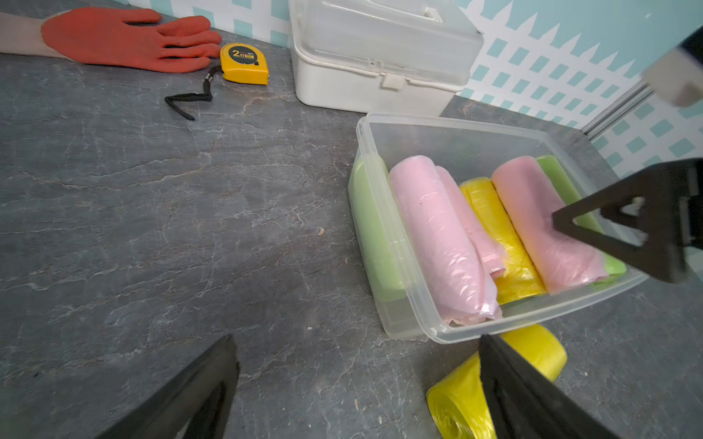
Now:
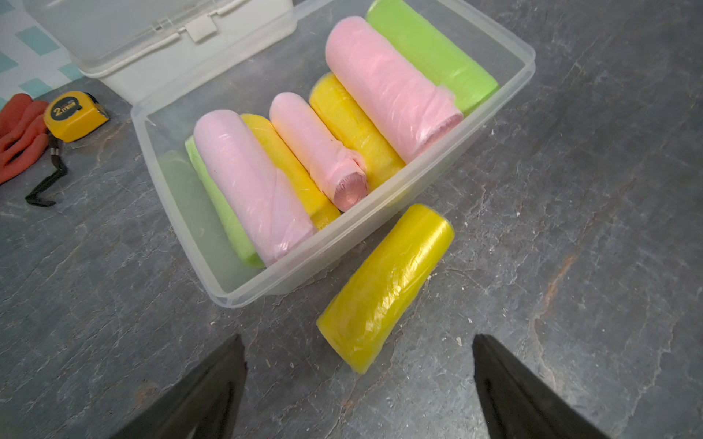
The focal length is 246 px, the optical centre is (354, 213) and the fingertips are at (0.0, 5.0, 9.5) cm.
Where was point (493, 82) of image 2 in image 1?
[623, 268]
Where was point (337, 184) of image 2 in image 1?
[490, 270]
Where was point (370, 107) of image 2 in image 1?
[531, 230]
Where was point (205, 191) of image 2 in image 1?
[357, 201]
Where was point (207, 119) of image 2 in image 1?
[421, 158]
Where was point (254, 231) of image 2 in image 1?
[455, 277]
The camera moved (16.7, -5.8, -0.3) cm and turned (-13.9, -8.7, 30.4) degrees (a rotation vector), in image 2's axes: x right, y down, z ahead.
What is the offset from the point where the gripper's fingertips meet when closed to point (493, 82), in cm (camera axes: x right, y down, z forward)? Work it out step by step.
Match in image 1: (623, 268)
Lens distortion: small
Without the rotation = (623, 268) rotated by (13.9, 8.7, -30.4) degrees = (711, 21)
Shift in x = 711 - 493 = 218 px
Pixels from centre = 711 - 354 = 357 px
Depth = (focal length × move right - pixels from centre × move ahead) / shift = (246 × 16.7 - 357 × (-0.3)) / 218 = (4108.2 - (-107.1)) / 218 = 4215.3 / 218 = 19.3 cm
Right of the camera ≈ 10.8 cm
Down from the camera ≈ -9.7 cm
From the fingertips = (right, down, depth) - fingertips = (10.8, -9.7, 19.3) - (0.0, 5.0, 9.5) = (10.8, -14.7, 9.8) cm
Would the fingertips close on that exact spot? no
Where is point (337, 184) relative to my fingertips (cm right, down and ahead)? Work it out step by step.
Match in image 1: (490, 270)
Lens distortion: small
Without the rotation = (490, 270) rotated by (13.9, 8.7, -30.4) degrees = (539, 119)
Shift in x = 539 - 337 = 202 px
Pixels from centre = 539 - 354 = 185 px
Depth = (focal length × move right - pixels from centre × move ahead) / shift = (246 × 16.7 - 185 × (-0.3)) / 202 = (4108.2 - (-55.5)) / 202 = 4163.7 / 202 = 20.6 cm
Right of the camera = (x - centre x) × depth / focal length = (337 - 354) × 20.6 / 246 = -1.4 cm
Down from the camera = (y - centre y) × depth / focal length = (184 - 213) × 20.6 / 246 = -2.4 cm
From the fingertips = (right, down, depth) - fingertips = (-1.4, -2.4, 20.6) - (0.0, 5.0, 9.5) = (-1.4, -7.4, 11.1) cm
Would the fingertips close on that exact spot? no
